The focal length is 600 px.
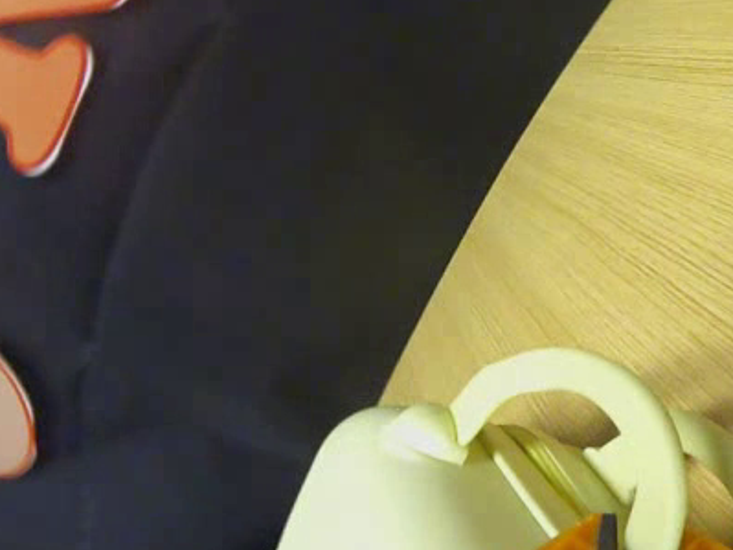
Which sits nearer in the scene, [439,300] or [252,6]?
[252,6]

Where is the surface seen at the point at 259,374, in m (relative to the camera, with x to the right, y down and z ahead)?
(-0.137, 0.131, 0.709)

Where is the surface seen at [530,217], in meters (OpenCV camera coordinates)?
(0.157, -0.063, 0.550)

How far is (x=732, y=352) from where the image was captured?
27.1cm

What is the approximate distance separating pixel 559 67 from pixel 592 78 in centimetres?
7.4

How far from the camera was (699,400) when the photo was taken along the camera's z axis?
0.926 ft

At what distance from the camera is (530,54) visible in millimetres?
593

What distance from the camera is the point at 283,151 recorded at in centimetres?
60.2

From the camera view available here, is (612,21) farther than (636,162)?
Yes

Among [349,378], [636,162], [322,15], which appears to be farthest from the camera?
[349,378]

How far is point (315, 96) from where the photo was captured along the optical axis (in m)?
0.581

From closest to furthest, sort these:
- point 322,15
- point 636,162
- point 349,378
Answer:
point 636,162 → point 322,15 → point 349,378

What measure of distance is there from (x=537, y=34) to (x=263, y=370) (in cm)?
53.8

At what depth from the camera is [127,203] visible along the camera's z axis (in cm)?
58.9

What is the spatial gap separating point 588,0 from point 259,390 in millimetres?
647

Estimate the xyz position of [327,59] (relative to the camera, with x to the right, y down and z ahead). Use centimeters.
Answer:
(-5.6, -23.9, 56.6)

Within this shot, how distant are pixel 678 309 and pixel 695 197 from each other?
9.4cm

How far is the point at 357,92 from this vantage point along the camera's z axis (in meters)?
0.586

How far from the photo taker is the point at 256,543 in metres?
0.812

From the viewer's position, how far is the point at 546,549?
0.396 feet

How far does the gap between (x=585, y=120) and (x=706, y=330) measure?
0.308 metres

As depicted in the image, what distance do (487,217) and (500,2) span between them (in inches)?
10.63
